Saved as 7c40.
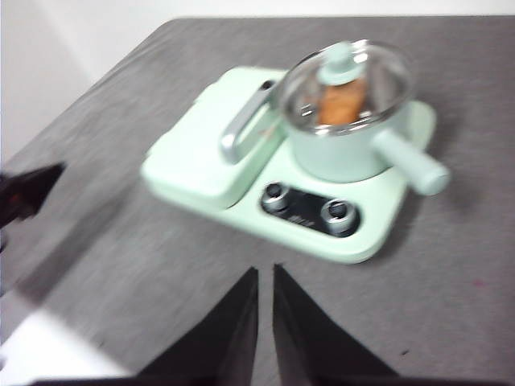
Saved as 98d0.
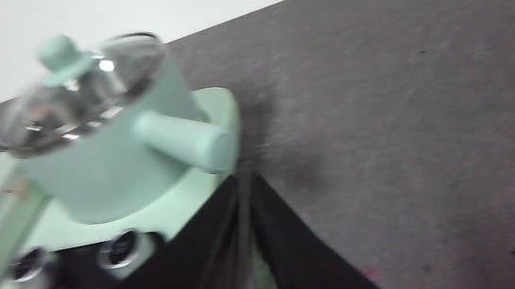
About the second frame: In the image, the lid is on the left.
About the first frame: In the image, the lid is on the right.
